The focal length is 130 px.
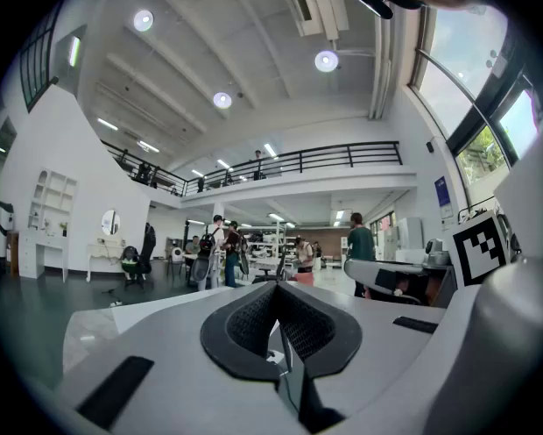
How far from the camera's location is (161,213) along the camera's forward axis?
4.62 metres

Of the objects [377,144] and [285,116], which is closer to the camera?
[377,144]

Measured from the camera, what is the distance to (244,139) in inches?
165.48

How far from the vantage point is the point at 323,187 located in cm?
268.7

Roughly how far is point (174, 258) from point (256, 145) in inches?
212.94

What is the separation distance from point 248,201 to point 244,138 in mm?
2385

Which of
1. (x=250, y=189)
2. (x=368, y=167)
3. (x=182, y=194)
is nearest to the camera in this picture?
(x=368, y=167)

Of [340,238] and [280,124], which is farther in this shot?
[340,238]

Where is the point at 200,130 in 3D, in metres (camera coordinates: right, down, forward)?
(-2.983, -3.677, 4.631)

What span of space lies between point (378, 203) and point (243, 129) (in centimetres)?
547.7

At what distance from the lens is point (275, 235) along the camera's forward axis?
3204mm

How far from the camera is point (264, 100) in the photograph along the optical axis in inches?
147.66

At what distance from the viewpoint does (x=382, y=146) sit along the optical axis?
2.46 metres

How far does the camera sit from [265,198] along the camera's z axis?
3.28 metres

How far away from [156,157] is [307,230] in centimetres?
901.6

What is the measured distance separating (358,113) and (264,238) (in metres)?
4.47

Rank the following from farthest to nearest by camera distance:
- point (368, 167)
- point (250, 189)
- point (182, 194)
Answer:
point (182, 194)
point (250, 189)
point (368, 167)

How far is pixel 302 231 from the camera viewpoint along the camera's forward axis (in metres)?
6.79

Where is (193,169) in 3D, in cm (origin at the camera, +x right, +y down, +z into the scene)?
(-454.3, -276.5, 681.5)

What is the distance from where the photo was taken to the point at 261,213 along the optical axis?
5.84 meters

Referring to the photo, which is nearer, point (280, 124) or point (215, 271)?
point (215, 271)

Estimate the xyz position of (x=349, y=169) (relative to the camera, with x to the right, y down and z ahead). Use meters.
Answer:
(1.633, -1.012, 2.473)

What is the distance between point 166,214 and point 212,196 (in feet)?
9.29
